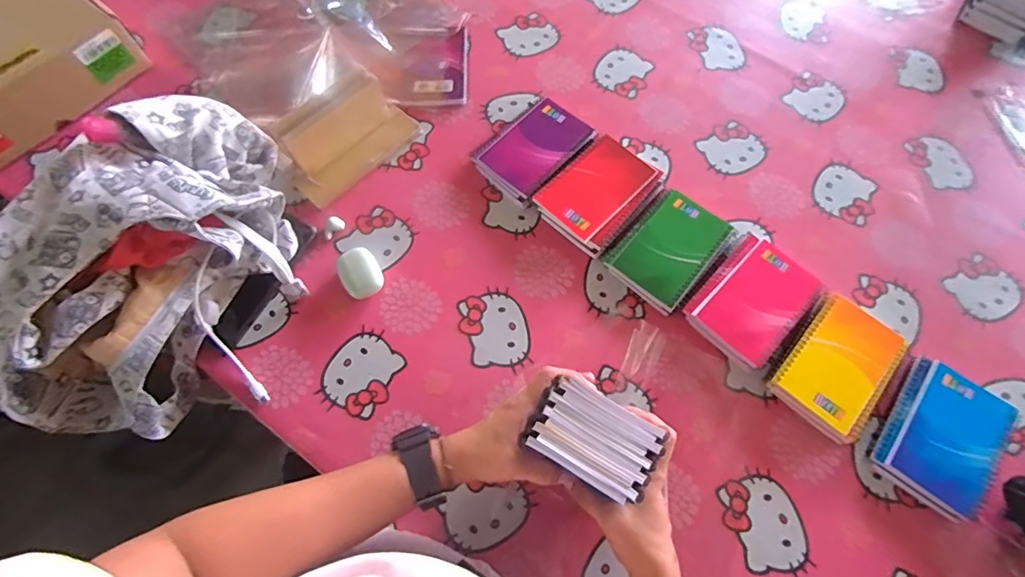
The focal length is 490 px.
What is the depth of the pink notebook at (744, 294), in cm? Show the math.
Opposite edges: (789, 256), (717, 348)
Actual size ≈ 12.8 cm
Size in the image = √((789 − 717)² + (348 − 256)²) = 117 px
Depth = focal length × actual size ÷ size in the image = 490 × 12.8 ÷ 117 = 53.6 cm
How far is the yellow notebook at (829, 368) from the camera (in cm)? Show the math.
Opposite edges: (875, 317), (805, 420)
Actual size ≈ 12.9 cm
Size in the image = √((875 − 805)² + (420 − 317)²) = 125 px
Depth = focal length × actual size ÷ size in the image = 490 × 12.9 ÷ 125 = 50.6 cm
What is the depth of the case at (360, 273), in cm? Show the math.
Opposite edges: (348, 250), (371, 296)
Actual size ≈ 5.7 cm
Size in the image = √((371 − 348)² + (296 − 250)²) = 51 px
Depth = focal length × actual size ÷ size in the image = 490 × 5.7 ÷ 51 = 54.8 cm
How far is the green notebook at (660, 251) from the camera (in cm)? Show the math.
Opposite edges: (704, 207), (633, 290)
Actual size ≈ 12.5 cm
Size in the image = √((704 − 633)² + (290 − 207)²) = 109 px
Depth = focal length × actual size ÷ size in the image = 490 × 12.5 ÷ 109 = 56.2 cm
